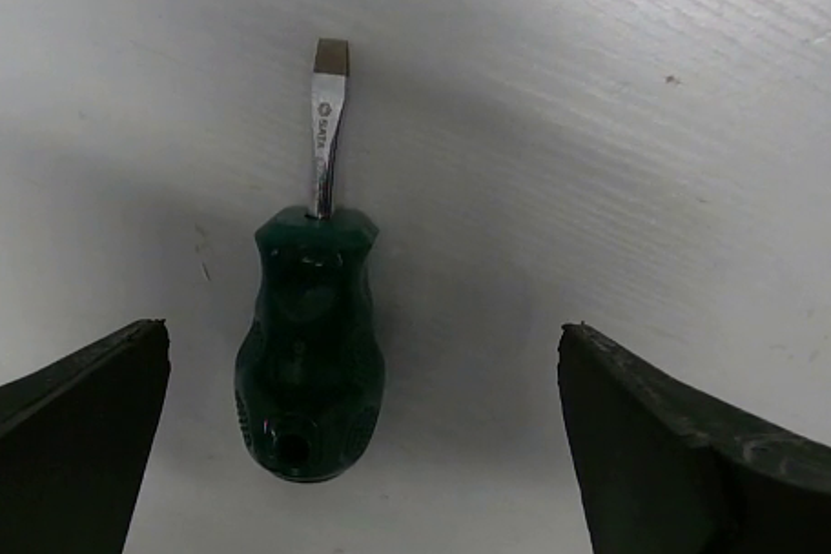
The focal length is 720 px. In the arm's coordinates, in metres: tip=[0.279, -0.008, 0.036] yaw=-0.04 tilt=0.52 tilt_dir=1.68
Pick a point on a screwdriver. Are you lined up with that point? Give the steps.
Screwdriver: pixel (308, 359)
Where the gripper would land: (362, 329)
Offset right in the image ≈ -0.011 m
Offset up in the image ≈ -0.004 m
Image right, in the arm's axes = (cos(yaw), sin(yaw)) = (cos(-0.04), sin(-0.04)) = (0.999, -0.040)
Image up, in the arm's axes = (-sin(yaw), cos(yaw)) = (0.040, 0.999)
Move = offset right × image right + offset up × image up = -0.011 × (0.999, -0.040) + (-0.004) × (0.040, 0.999) = (-0.011, -0.004) m
Goal = tip + move = (0.279, -0.008) + (-0.011, -0.004) = (0.268, -0.012) m
Distance to move = √((-0.011)² + (-0.004)²) = 0.012 m
Lined up (within 0.02 m)? 0.012 < 0.02, so yes
